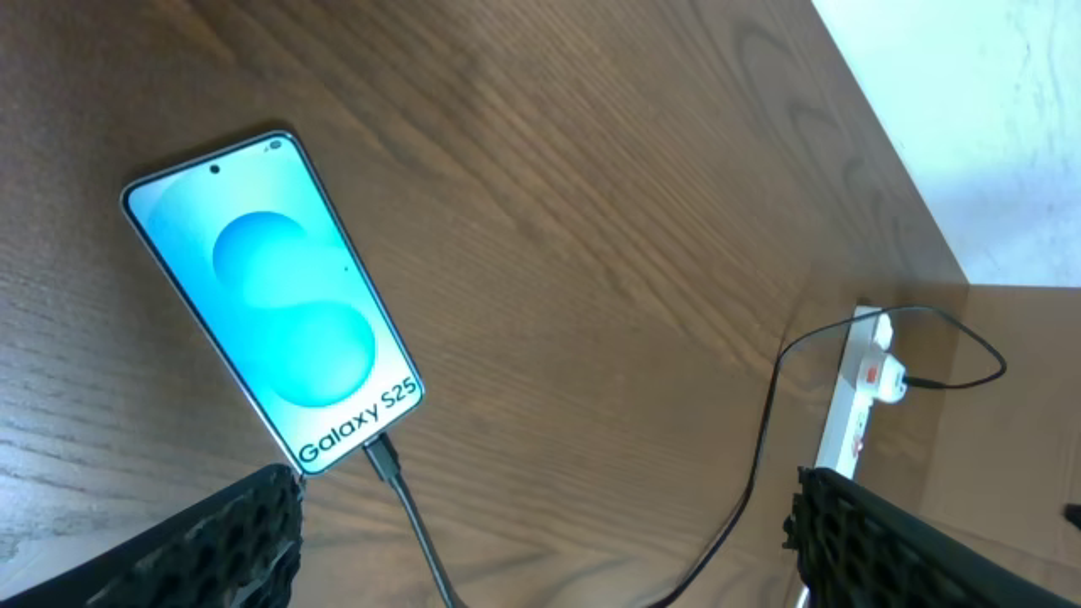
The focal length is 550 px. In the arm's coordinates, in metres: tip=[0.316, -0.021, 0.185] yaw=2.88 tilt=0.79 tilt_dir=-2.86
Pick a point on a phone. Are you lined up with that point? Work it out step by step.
Phone: pixel (230, 213)
Spot straight below the gripper: (260, 353)
Offset right in the image: about -0.010 m
Offset up in the image: about 0.058 m
Image right, in the arm's axes = (cos(yaw), sin(yaw)) = (cos(2.88), sin(2.88)) = (-0.966, 0.259)
Image up, in the arm's axes = (-sin(yaw), cos(yaw)) = (-0.259, -0.966)
Move = offset right * image right + offset up * image up = -0.010 * (-0.966, 0.259) + 0.058 * (-0.259, -0.966) = (-0.005, -0.059) m
Target = tip + move = (0.316, -0.021) + (-0.005, -0.059) = (0.311, -0.080) m
Distance to move = sqrt((-0.005)^2 + (-0.059)^2) = 0.059 m
Lined up (within 0.02 m)? 0.059 >= 0.02, so no
